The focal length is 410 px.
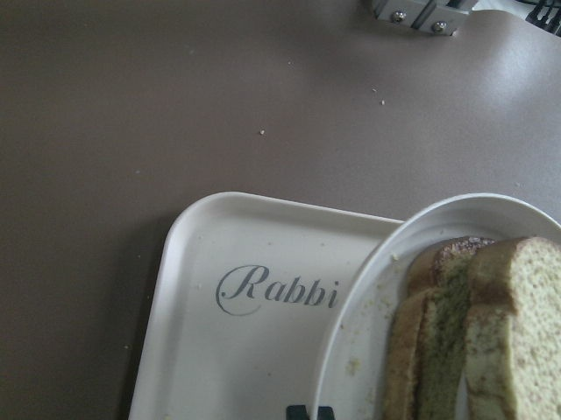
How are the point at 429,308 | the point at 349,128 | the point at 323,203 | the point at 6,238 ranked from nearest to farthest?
the point at 429,308, the point at 6,238, the point at 323,203, the point at 349,128

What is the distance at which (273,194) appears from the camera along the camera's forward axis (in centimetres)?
23.8

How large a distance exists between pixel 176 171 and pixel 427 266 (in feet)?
0.459

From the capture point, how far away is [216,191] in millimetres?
230

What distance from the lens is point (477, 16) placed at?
1.072 feet

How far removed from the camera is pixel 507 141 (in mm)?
294

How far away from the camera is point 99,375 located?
0.190 meters

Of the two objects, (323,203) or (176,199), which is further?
(323,203)

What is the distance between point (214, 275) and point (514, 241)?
0.139 metres

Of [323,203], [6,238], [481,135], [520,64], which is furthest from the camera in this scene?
[520,64]

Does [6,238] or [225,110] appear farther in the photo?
[225,110]

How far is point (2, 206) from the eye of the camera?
0.201 m

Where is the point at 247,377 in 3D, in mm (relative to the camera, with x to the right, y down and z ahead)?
(-17, 82, 203)

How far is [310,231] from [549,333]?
4.87 inches

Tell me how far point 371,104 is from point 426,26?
8.6 cm

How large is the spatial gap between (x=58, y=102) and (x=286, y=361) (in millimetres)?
186

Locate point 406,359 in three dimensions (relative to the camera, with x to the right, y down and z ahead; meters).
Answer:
(0.051, 0.059, 0.165)

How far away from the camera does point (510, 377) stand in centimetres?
13.2

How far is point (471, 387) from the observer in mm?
141

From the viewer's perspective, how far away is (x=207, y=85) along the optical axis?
0.248 metres

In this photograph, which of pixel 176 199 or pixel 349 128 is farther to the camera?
pixel 349 128

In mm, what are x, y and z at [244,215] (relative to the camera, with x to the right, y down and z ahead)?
(-20, 2, 226)

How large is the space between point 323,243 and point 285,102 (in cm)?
9.3
